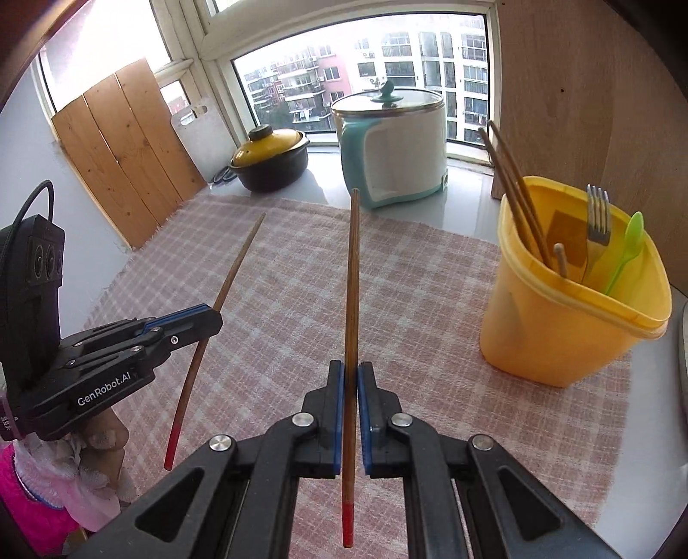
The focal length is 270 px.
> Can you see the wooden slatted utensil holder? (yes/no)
no
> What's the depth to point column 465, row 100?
~358 millimetres
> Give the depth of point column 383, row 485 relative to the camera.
~179 millimetres
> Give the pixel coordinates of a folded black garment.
not in view
